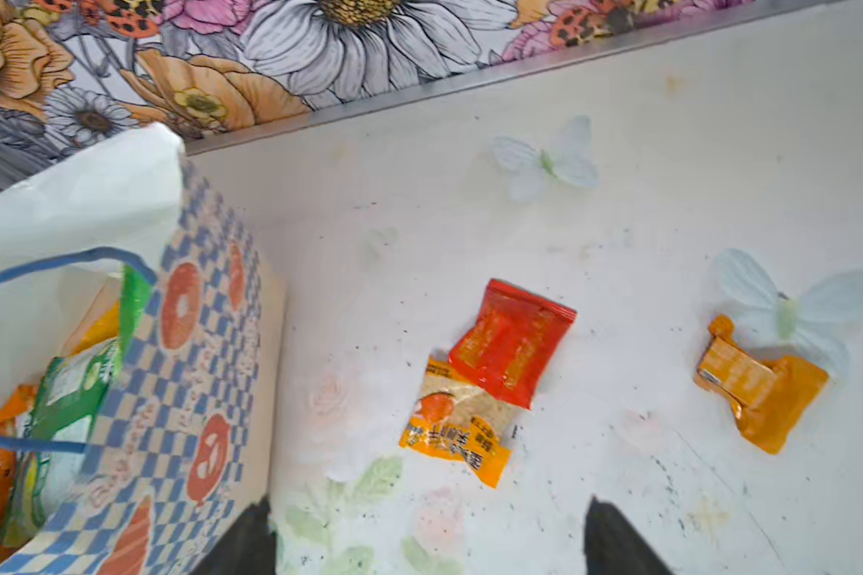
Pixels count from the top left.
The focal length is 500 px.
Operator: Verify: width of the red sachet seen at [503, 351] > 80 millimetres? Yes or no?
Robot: no
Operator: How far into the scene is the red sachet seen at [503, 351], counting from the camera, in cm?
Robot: 42.1 centimetres
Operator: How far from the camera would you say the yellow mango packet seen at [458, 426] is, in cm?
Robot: 42.2 centimetres
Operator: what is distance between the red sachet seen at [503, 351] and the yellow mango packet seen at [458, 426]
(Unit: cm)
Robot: 6.9 centimetres
